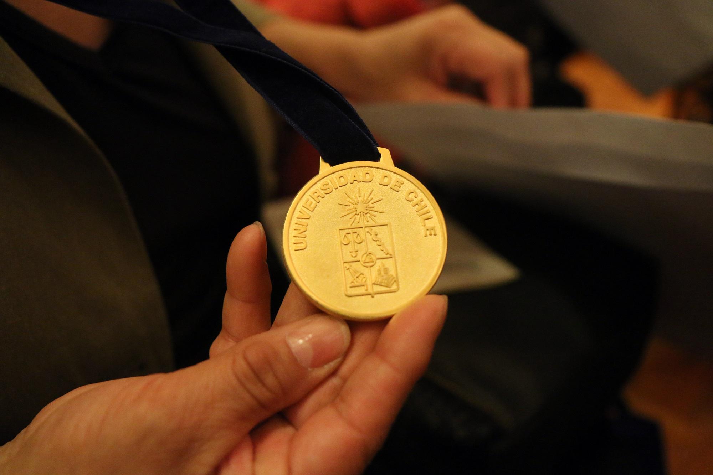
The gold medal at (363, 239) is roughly 2.0 in across.
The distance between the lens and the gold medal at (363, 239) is 6.5 in.
